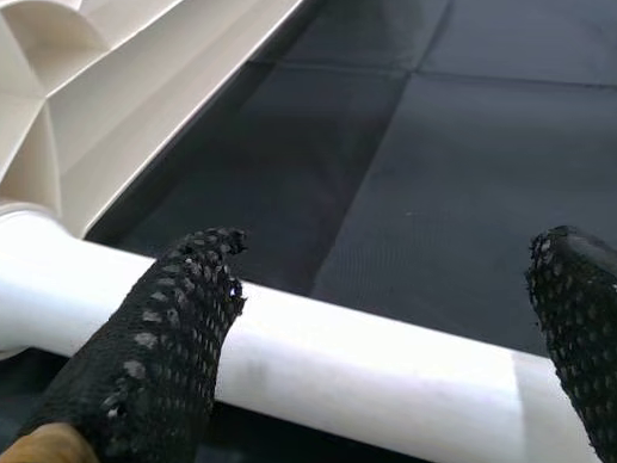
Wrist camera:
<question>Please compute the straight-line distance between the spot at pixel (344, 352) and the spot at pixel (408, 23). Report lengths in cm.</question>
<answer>30.0 cm</answer>
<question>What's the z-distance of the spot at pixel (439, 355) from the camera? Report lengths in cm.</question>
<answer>13.2 cm</answer>
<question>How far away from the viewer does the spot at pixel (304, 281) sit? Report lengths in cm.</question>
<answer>19.7 cm</answer>
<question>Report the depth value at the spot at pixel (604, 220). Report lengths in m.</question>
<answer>0.197 m</answer>
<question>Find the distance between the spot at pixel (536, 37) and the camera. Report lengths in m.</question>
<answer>0.316 m</answer>
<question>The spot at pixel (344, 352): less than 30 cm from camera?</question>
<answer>yes</answer>
